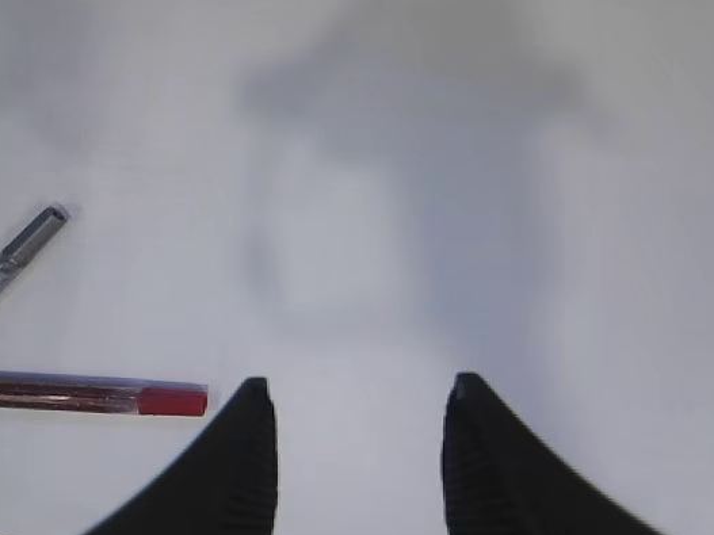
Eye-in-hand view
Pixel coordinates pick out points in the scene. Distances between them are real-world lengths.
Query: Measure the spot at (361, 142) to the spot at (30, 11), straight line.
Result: ~186mm
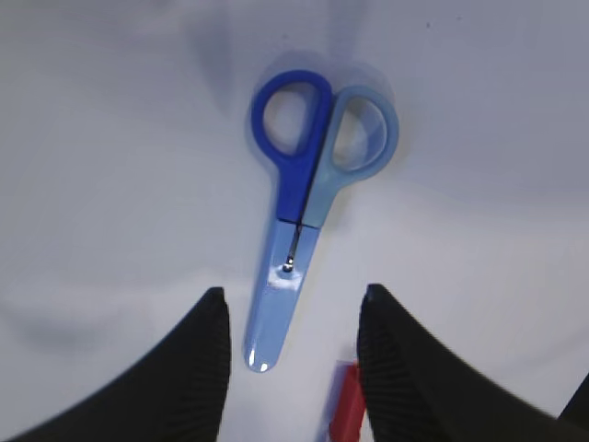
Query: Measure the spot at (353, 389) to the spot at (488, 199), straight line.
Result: ~97mm
